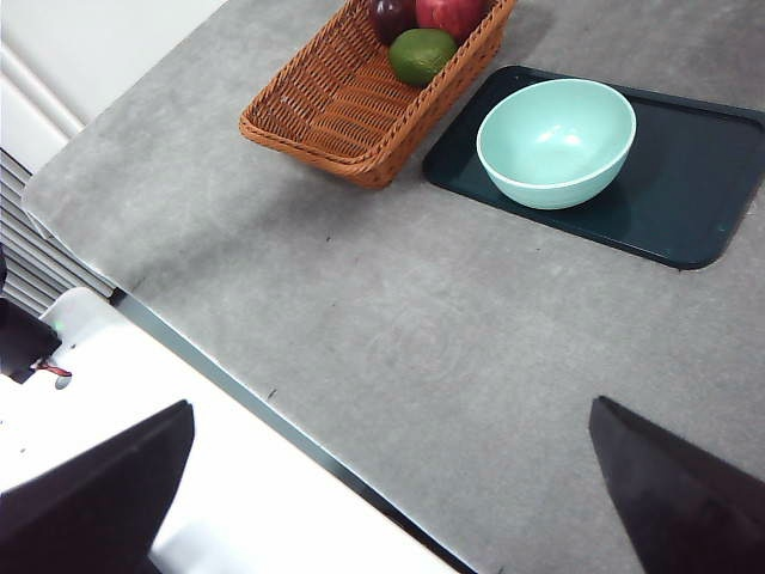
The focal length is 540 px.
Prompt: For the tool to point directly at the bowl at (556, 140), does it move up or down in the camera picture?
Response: up

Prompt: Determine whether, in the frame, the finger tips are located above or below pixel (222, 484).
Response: above

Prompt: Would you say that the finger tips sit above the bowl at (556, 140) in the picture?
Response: no

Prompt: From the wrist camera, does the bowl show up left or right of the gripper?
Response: right

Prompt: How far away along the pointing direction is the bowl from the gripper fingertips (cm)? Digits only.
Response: 39.0

